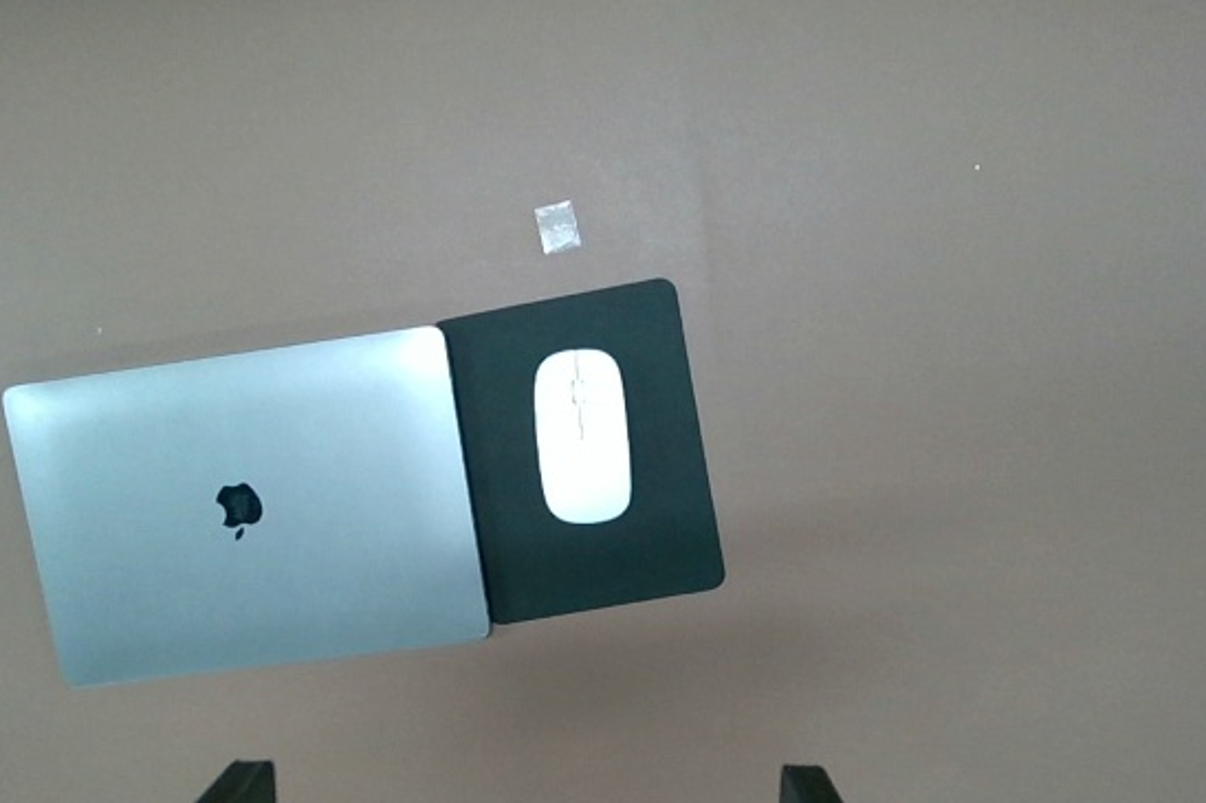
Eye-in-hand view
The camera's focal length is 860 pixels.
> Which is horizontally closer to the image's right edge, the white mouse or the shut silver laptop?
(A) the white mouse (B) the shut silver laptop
A
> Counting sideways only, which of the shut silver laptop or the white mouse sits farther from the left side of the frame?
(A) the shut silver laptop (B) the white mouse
B
